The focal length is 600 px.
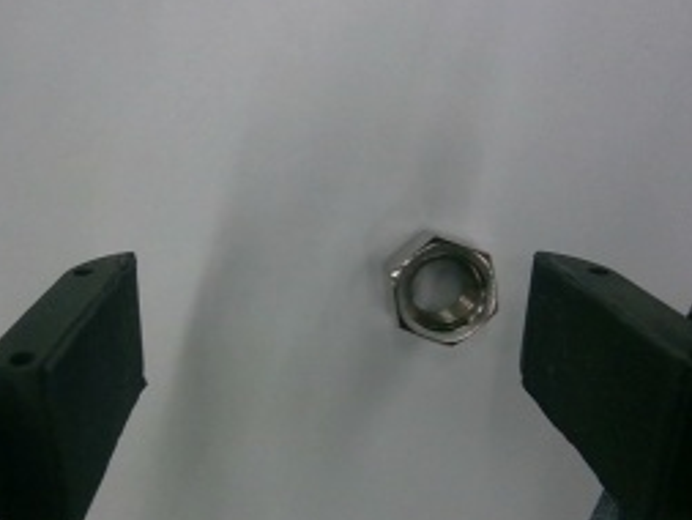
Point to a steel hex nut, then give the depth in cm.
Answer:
(444, 288), 12.5 cm

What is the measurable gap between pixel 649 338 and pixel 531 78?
2.81 inches

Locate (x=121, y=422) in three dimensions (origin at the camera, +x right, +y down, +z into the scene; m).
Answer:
(-0.033, 0.024, 0.085)

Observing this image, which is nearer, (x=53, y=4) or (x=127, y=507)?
(x=53, y=4)

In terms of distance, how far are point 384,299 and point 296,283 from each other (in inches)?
0.79

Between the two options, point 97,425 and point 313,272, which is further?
point 313,272

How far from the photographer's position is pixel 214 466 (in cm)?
14.0

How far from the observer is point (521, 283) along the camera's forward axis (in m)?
0.14

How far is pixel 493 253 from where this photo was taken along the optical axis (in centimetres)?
13.5

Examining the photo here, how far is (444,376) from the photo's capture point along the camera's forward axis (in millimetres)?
139

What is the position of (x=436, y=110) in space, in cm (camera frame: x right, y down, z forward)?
(1.9, -3.2, 12.9)

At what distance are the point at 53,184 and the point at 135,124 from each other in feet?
0.08

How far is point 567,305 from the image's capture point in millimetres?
93

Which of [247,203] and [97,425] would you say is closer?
[97,425]

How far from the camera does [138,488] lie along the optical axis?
0.14 m

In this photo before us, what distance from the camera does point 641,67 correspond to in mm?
130

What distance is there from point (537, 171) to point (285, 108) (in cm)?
5.6

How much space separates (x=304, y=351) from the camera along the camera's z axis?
0.447ft
